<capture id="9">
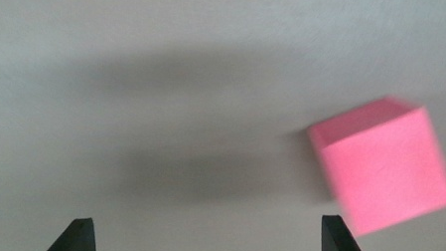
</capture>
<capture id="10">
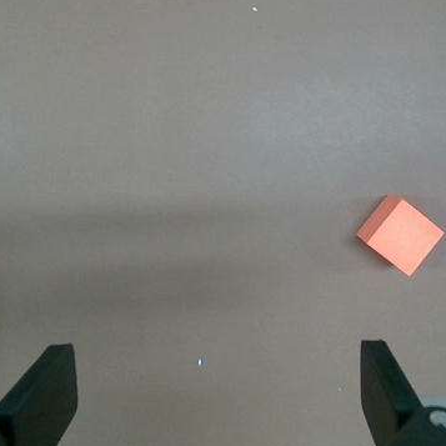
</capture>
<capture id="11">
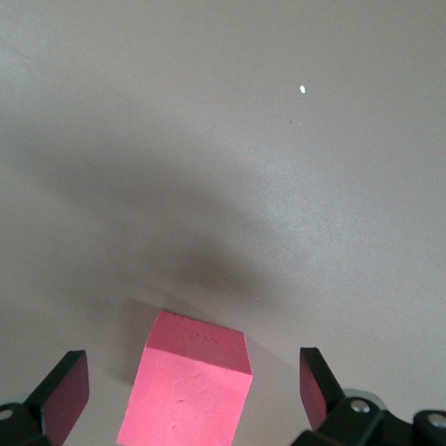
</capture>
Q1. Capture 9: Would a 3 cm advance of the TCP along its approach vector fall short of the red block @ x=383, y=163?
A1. Yes

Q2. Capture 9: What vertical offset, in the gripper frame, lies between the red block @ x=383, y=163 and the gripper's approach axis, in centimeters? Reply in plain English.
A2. For the arm to point straight at the red block @ x=383, y=163, its up/down shift in the gripper's own frame is 0.6 cm up.

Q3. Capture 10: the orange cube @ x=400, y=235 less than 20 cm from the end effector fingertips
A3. No

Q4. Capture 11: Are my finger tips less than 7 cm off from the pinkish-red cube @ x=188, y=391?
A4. Yes

